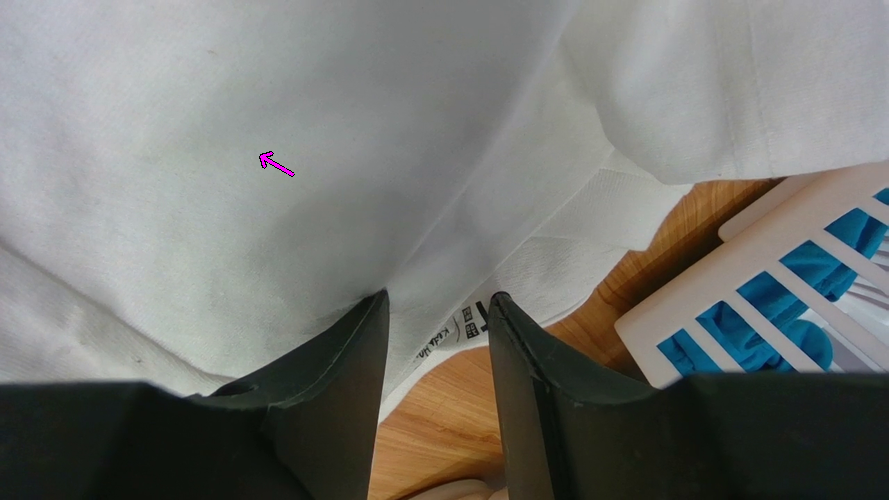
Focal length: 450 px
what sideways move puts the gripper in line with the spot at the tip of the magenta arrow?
Left by 3.9 cm.
